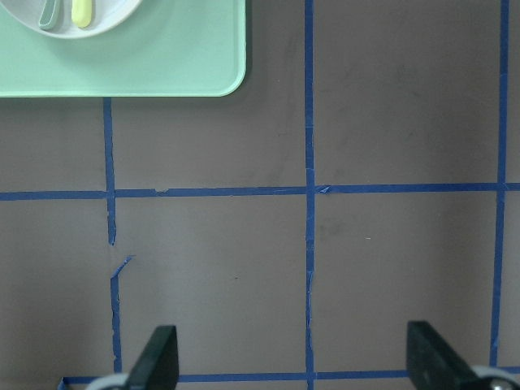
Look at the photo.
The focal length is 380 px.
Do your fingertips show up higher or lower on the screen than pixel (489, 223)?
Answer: Lower
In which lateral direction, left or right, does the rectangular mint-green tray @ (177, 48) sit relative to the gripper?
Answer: left
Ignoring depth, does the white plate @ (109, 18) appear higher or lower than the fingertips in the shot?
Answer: Higher
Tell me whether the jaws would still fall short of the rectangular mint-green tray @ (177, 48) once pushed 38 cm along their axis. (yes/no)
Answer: No
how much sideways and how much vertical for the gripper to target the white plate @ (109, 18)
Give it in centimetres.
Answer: 19.1 to the left and 23.4 up
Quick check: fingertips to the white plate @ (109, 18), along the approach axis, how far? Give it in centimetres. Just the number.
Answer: 30.0
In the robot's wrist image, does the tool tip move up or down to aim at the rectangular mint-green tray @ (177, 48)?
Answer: up
